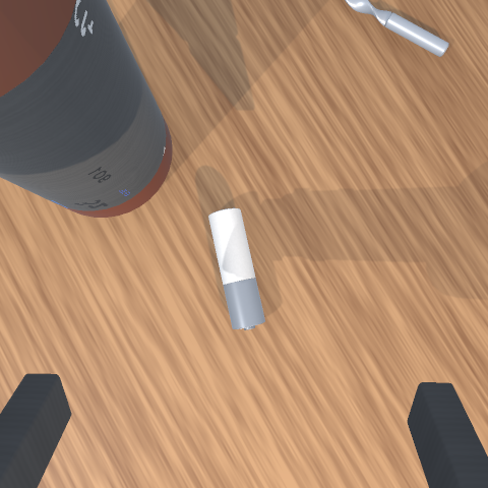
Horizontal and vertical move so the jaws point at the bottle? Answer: 1.7 in to the left, 2.7 in up.
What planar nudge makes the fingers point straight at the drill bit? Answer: 2.8 in to the right, 3.1 in up.
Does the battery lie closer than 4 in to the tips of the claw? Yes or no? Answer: Yes.
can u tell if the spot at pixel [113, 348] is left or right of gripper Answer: Left.
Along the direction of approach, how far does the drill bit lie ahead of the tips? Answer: About 5.9 in.
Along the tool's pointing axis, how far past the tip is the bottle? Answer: About 1.0 in.
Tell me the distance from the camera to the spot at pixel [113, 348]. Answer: About 7.0 in.
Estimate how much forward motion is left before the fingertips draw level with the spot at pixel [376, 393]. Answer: About 2.0 in.
